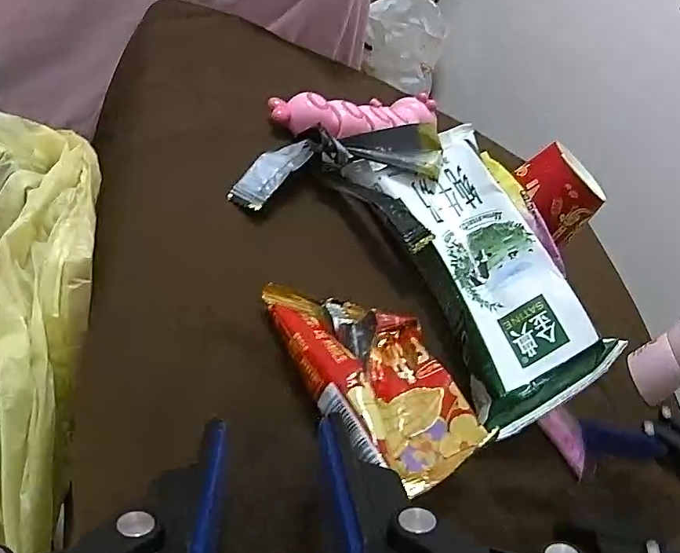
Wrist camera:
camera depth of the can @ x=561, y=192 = 27.5 centimetres
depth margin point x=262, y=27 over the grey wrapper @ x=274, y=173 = 15.6 centimetres
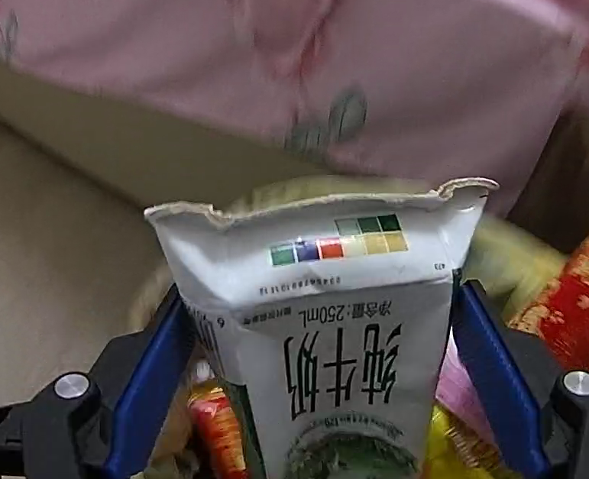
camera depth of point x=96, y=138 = 73.2 centimetres
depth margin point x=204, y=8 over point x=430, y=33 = 7.6 centimetres
